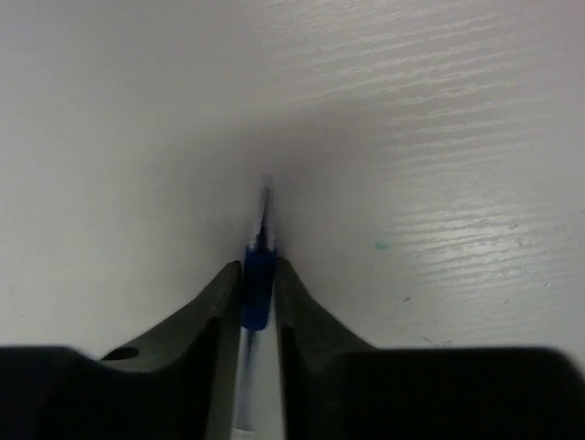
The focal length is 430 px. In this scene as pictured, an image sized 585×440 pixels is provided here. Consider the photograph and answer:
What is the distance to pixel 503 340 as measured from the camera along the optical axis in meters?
0.152

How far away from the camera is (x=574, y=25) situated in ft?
0.382

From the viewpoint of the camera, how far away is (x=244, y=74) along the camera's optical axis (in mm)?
130

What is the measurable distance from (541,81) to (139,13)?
118 mm

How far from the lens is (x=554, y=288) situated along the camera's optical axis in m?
0.143

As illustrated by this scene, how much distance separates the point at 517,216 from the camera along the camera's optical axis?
5.37 inches

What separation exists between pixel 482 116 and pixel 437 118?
0.013 metres

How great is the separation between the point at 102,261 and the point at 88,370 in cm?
13.4

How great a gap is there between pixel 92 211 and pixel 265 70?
79 mm

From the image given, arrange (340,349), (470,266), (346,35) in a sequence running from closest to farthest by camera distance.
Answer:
(340,349) → (346,35) → (470,266)

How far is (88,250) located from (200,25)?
0.090 metres

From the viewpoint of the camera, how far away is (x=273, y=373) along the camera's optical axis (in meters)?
0.167

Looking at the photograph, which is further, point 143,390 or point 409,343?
point 409,343

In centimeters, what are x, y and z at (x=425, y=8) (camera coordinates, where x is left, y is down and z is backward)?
(-3.6, -5.8, -11.8)

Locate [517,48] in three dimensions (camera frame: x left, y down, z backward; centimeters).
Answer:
(-6.2, -4.7, -12.0)

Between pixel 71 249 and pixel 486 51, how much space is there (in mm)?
153

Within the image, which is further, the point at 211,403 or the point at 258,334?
the point at 258,334

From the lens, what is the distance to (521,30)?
0.118 m

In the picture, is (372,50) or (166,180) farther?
(166,180)

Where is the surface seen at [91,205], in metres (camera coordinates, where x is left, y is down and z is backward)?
(0.072, -0.005, -0.150)

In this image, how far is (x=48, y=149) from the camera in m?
0.145

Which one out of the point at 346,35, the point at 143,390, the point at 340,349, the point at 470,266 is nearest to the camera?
the point at 143,390

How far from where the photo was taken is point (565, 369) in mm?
34
